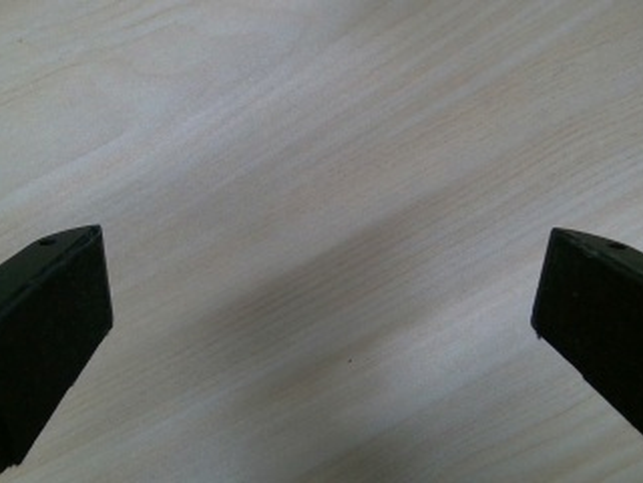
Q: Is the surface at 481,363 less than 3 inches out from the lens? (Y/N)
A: N
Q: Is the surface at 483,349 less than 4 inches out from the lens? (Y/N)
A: N
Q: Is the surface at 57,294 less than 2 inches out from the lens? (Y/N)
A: N
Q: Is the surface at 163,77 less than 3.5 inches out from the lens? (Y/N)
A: N
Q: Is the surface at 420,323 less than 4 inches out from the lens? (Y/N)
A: N
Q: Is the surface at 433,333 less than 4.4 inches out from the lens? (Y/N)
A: N
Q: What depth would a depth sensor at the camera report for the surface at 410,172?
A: 5.7 inches
